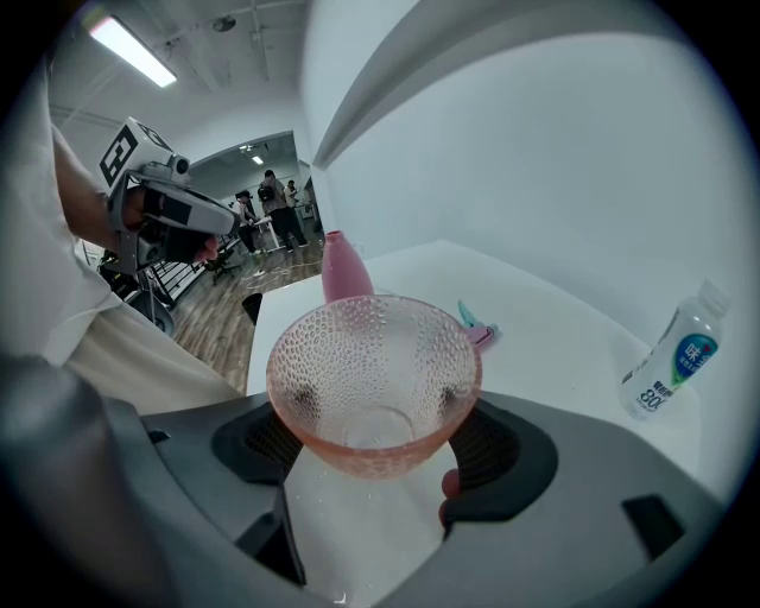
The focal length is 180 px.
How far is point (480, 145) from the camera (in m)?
0.359
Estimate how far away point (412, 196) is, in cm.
74.0
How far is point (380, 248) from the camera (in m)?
1.341
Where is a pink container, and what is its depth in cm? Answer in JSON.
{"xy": [344, 273], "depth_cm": 25.3}
